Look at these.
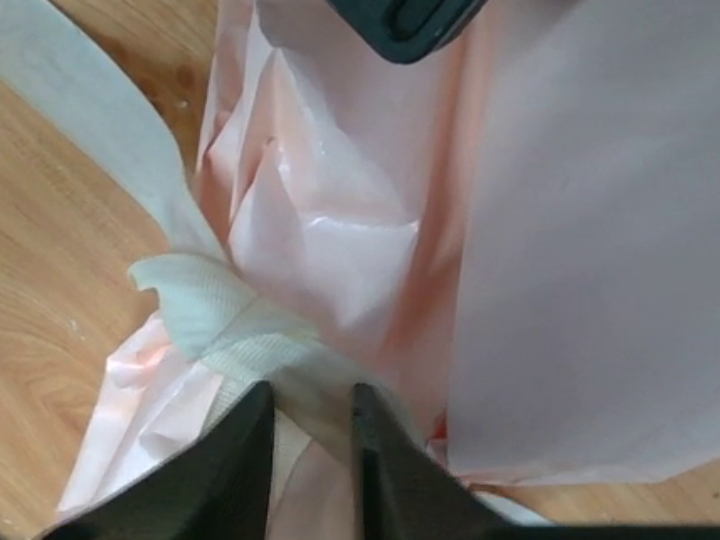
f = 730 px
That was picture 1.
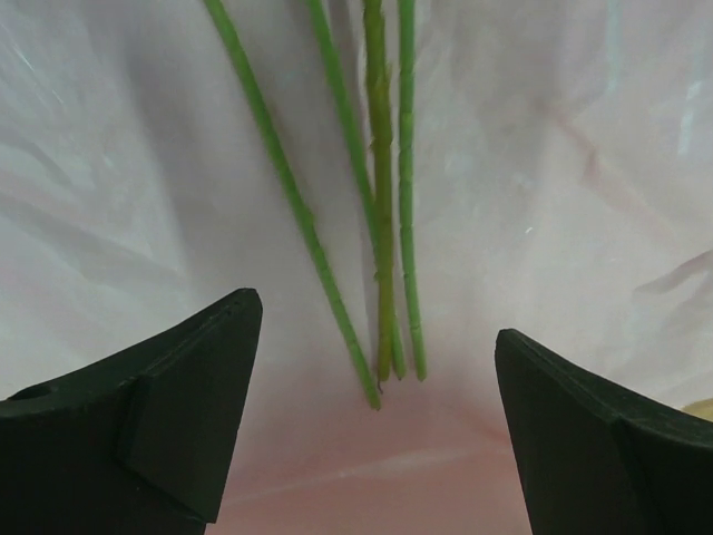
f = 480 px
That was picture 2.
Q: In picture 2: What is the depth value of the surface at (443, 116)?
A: 0.169 m
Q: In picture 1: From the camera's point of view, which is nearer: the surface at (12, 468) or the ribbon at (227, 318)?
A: the ribbon at (227, 318)
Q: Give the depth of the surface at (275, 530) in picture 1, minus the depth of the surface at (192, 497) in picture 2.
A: 0.038 m
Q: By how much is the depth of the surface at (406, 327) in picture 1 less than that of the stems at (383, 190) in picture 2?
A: 0.030 m
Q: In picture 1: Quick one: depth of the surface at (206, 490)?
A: 0.088 m
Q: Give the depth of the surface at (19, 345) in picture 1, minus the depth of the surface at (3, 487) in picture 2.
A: 0.170 m
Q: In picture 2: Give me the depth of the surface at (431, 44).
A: 0.156 m
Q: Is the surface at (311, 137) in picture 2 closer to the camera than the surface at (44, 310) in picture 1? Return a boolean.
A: true
